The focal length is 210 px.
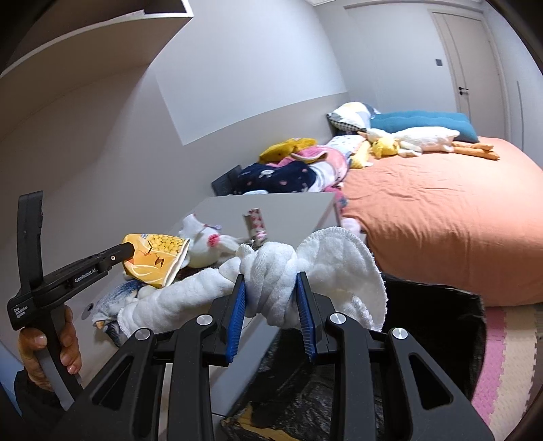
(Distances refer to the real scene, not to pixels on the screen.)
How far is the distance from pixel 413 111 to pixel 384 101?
82.1 centimetres

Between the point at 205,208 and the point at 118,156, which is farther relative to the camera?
the point at 205,208

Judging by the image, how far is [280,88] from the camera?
1.074 metres

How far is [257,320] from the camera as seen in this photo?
0.268 metres

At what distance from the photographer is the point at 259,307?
11.6cm

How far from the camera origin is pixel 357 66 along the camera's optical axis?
193.3 cm

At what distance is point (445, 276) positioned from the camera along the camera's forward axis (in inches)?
24.73

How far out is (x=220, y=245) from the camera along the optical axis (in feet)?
1.148

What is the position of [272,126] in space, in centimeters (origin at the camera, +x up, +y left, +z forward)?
(55.9, -0.6, 103.8)

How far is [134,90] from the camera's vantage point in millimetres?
454

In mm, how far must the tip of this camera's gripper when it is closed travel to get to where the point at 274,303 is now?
19

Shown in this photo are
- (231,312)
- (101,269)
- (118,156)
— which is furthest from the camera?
(118,156)

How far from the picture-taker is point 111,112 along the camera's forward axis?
41.3 cm

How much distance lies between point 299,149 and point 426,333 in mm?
861

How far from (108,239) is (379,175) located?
129.1 cm

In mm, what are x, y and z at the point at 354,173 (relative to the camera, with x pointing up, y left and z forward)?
(336, -504, 1165)

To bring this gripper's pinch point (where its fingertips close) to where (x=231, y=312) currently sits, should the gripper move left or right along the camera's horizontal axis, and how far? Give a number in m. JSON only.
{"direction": "left", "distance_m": 0.019}

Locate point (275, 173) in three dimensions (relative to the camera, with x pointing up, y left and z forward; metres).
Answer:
(0.190, -0.013, 0.705)

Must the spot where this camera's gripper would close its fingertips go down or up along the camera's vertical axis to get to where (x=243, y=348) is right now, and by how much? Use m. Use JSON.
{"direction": "down", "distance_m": 0.126}

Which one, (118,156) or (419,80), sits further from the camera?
(419,80)

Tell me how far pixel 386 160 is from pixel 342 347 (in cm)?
143.5

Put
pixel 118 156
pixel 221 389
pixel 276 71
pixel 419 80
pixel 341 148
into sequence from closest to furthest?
pixel 221 389
pixel 118 156
pixel 276 71
pixel 341 148
pixel 419 80

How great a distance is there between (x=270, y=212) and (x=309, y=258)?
0.361 metres

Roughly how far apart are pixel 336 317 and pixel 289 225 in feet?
1.125

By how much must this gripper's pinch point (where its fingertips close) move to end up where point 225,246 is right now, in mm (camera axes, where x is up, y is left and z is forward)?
(7, 79, 218)

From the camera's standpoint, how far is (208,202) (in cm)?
71.9

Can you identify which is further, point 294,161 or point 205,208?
point 294,161
